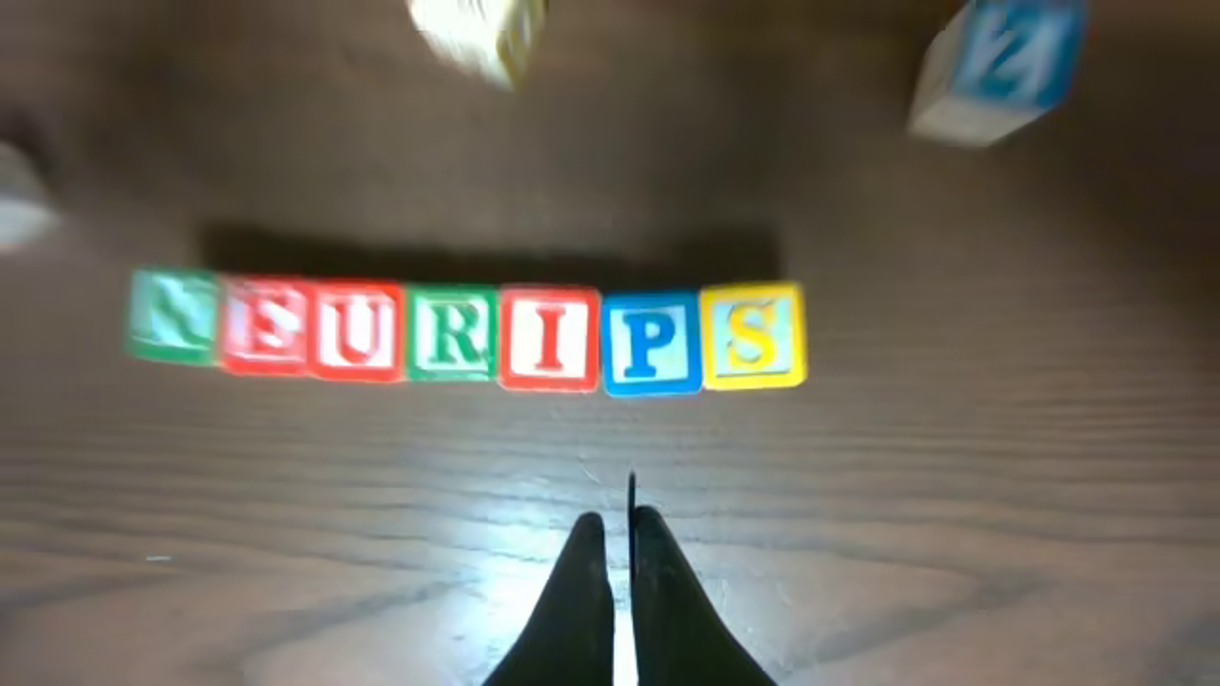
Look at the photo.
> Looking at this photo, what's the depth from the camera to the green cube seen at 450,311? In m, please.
0.189
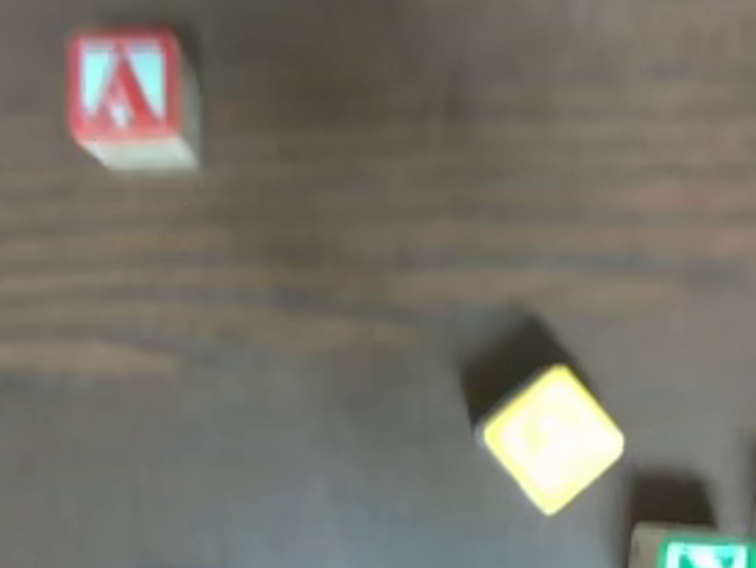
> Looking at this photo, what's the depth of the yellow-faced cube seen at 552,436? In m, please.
0.255
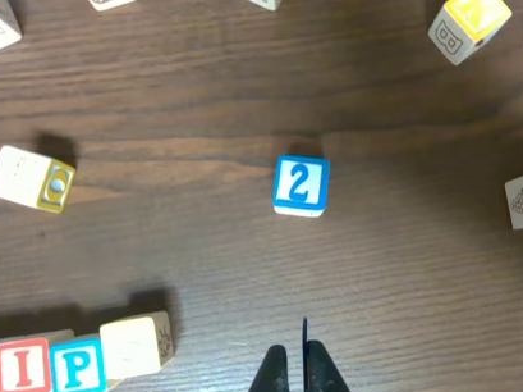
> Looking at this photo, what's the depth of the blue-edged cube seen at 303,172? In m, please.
0.234
